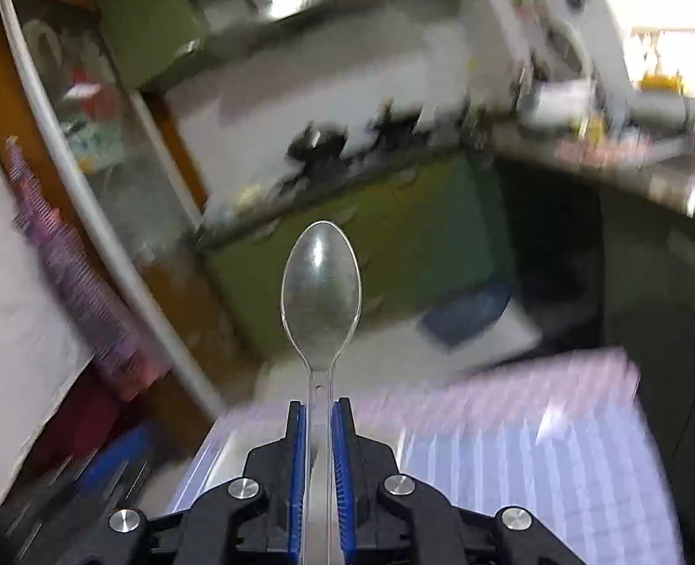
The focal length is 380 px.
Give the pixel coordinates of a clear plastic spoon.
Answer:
(321, 299)

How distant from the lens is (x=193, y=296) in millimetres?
1502

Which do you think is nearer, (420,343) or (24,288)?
(24,288)

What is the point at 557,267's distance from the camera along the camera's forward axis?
1125 millimetres

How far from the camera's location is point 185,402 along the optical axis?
134.8cm

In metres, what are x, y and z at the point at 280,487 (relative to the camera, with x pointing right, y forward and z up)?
(-0.014, 0.075, -0.045)

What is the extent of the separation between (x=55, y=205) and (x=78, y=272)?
0.884ft

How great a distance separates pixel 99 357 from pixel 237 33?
1.481 m

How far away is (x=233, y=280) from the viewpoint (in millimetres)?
1727

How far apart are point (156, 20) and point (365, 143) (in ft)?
4.273

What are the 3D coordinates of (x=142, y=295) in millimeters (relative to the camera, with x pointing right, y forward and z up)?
(-663, 1107, -30)

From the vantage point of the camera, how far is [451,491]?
0.334 metres

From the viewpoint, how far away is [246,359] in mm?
1787

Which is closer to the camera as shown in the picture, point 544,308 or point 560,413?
point 560,413

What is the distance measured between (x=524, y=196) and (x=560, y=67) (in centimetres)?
67.0

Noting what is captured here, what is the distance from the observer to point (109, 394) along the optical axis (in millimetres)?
1270

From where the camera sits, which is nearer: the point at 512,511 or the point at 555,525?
the point at 512,511

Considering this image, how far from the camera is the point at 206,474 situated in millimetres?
466
